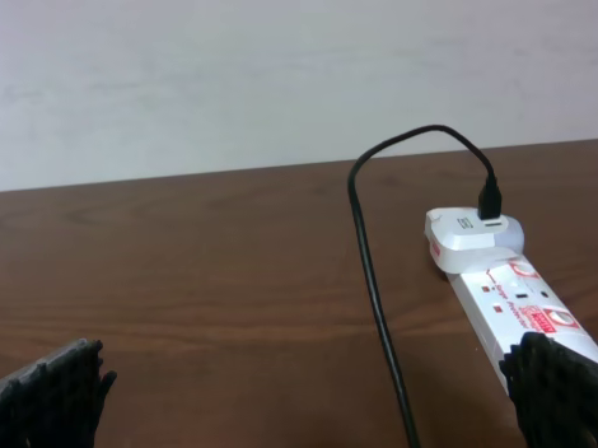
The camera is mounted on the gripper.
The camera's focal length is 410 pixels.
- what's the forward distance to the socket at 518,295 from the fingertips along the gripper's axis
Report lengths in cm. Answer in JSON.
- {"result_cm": 18.4}
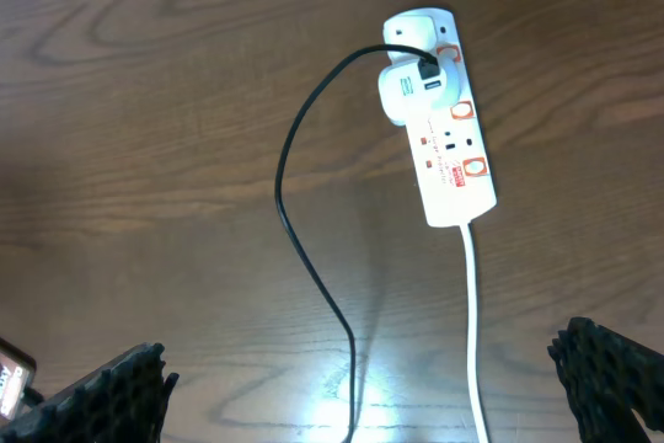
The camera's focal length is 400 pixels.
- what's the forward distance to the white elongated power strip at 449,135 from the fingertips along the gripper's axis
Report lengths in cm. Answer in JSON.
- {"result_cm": 29.5}
